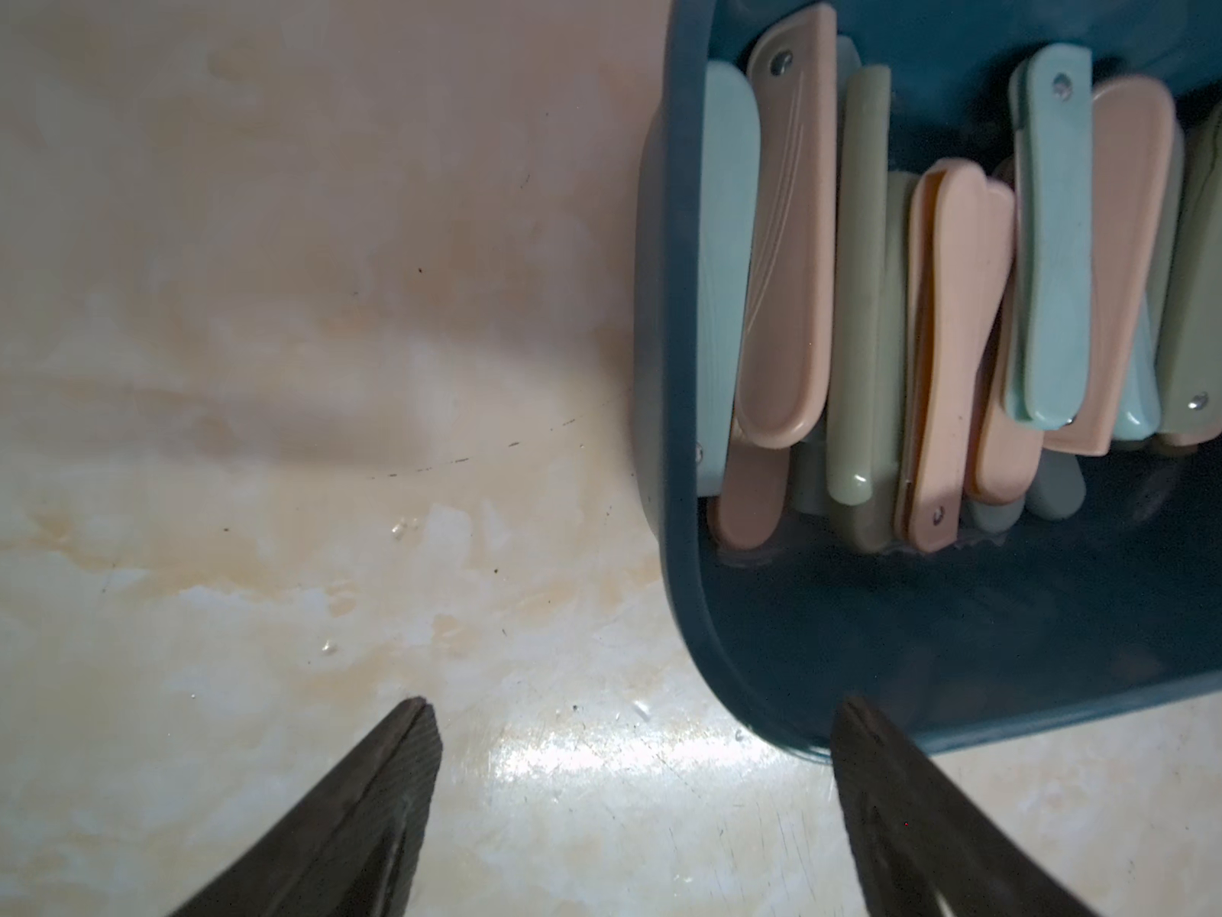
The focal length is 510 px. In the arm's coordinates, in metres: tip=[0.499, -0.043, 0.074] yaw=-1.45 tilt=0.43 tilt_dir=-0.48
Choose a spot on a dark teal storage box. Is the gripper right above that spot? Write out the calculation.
Dark teal storage box: at (1190, 590)
Spot straight below the gripper: (577, 611)
Gap right in the picture ≈ 0.180 m
Gap up in the picture ≈ 0.002 m
Picture right, in the arm's axes = (cos(yaw), sin(yaw)) = (cos(-1.45), sin(-1.45)) = (0.121, -0.993)
Picture up, in the arm's axes = (-sin(yaw), cos(yaw)) = (0.993, 0.121)
Move = gap right · picture right + gap up · picture up = 0.180 · (0.121, -0.993) + 0.002 · (0.993, 0.121) = (0.024, -0.178) m
Goal = tip + move = (0.499, -0.043) + (0.024, -0.178) = (0.523, -0.221) m
Distance to move = √(0.024² + (-0.178)²) = 0.180 m
Lined up (within 0.02 m)? 0.180 ≥ 0.02, so no
